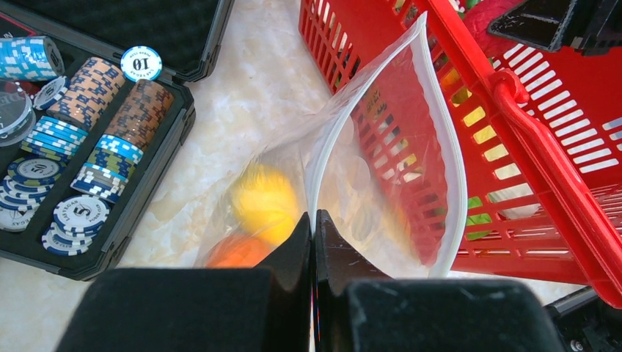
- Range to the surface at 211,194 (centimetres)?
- ~36.1 cm.
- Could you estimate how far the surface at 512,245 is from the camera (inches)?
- ~9.6 in.
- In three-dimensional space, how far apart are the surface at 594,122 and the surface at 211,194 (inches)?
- ~18.9 in.
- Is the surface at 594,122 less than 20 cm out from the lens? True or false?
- False.
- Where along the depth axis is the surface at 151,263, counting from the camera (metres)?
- ~0.322 m.
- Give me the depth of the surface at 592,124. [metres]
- ~0.397 m.
